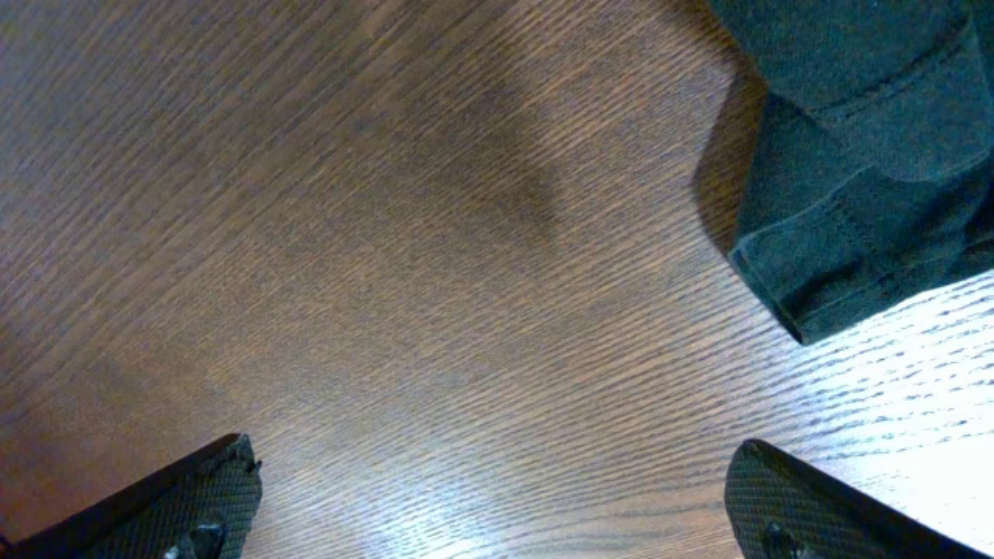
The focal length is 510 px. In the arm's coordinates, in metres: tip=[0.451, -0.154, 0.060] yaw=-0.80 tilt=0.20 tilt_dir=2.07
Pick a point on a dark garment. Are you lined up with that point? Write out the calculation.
Dark garment: pixel (867, 210)
Going straight down, the gripper lands at: (533, 314)
Error right in the image ≈ 0.081 m
Error up in the image ≈ 0.038 m
Image right, in the arm's axes = (cos(yaw), sin(yaw)) = (cos(-0.80), sin(-0.80)) = (0.697, -0.717)
Image up, in the arm's axes = (-sin(yaw), cos(yaw)) = (0.717, 0.697)
Move = error right × image right + error up × image up = 0.081 × (0.697, -0.717) + 0.038 × (0.717, 0.697) = (0.084, -0.032) m
New position = tip + move = (0.451, -0.154) + (0.084, -0.032) = (0.535, -0.186) m
Length of the move = √(0.084² + (-0.032)²) = 0.090 m
Lined up (within 0.02 m)? 0.090 ≥ 0.02, so no
